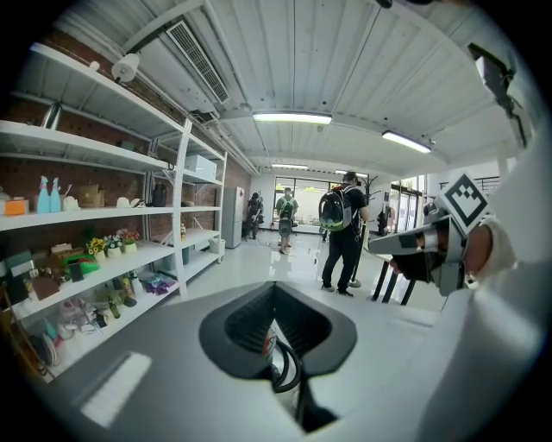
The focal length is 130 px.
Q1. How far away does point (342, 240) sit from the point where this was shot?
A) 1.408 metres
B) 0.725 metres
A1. A)

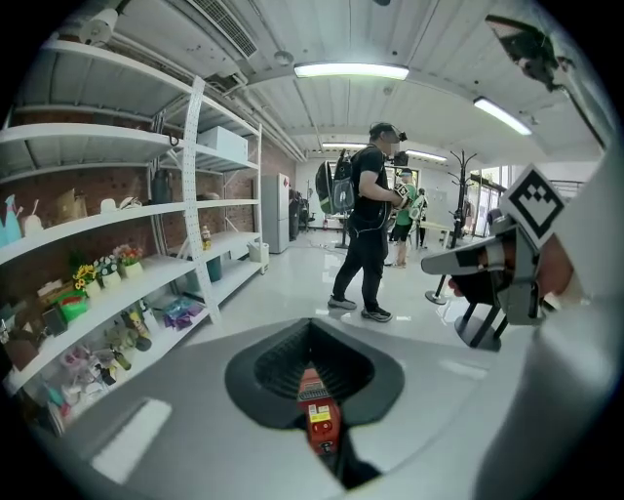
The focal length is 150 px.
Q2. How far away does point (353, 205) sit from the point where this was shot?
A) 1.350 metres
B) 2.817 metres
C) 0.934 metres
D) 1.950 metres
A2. C)

